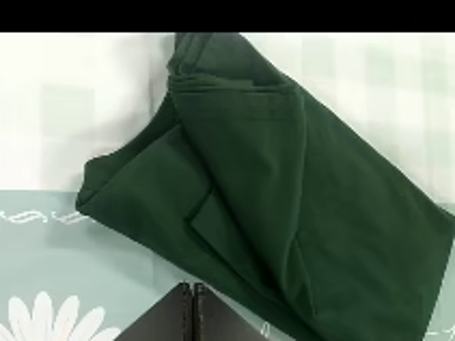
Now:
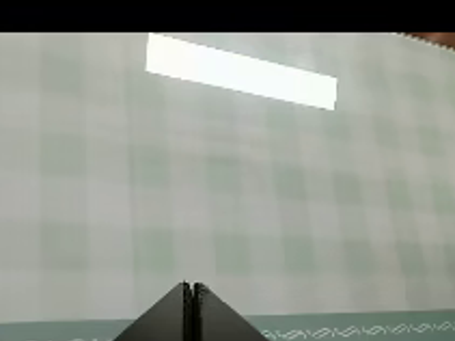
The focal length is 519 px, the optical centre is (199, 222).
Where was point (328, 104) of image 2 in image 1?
out of view
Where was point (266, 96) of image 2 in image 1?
out of view
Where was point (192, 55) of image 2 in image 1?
out of view
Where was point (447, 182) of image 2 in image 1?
out of view
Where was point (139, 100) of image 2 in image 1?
out of view
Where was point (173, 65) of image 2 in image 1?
out of view
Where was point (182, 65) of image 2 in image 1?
out of view
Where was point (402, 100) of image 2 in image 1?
out of view
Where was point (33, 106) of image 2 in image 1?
out of view
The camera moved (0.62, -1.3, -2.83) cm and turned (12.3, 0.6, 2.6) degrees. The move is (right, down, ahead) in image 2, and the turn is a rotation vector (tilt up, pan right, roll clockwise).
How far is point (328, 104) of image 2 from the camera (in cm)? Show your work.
Match in image 1: out of view, so can't triangulate
Estimated depth ≈ 60.1 cm
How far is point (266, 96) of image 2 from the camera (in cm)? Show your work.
Match in image 1: out of view, so can't triangulate
Estimated depth ≈ 56.1 cm
